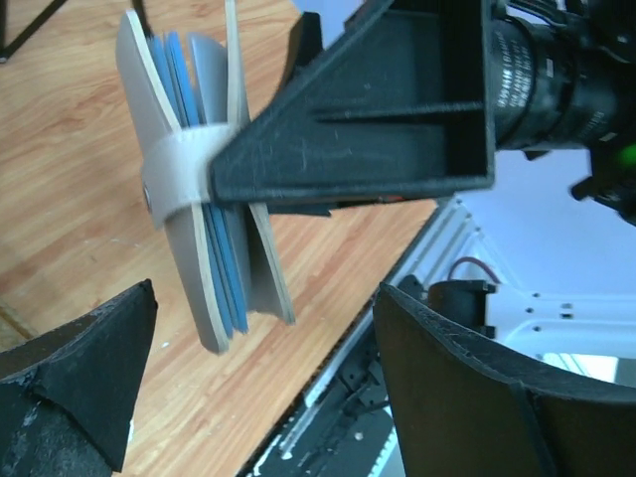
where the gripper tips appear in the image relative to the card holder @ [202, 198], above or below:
below
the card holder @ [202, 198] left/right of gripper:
left
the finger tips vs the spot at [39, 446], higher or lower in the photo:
higher
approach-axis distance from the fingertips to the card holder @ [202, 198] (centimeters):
0.5
